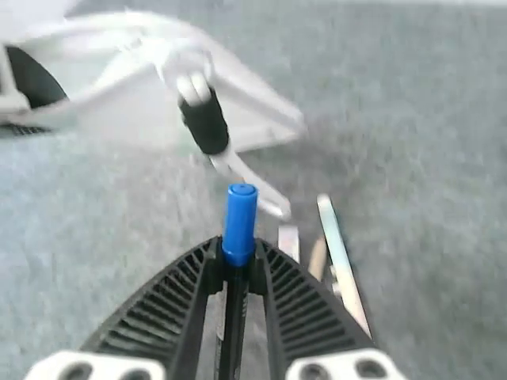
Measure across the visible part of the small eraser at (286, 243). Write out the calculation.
True size ≈ 1.7 cm
Opposite edges: (278, 243), (299, 243)
Size in pixels = 299 − 278 = 21 px
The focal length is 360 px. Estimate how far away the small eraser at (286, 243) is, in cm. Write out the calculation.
Distance = focal length × true size / size in pixels = 360 × 1.7 / 21 = 29.1 cm
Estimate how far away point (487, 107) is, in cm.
31.8
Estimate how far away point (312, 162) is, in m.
0.34
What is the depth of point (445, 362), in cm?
23.0
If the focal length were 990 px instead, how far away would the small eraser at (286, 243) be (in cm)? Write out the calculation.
Distance = focal length × true size / size in pixels = 990 × 1.7 / 21 = 80.1 cm
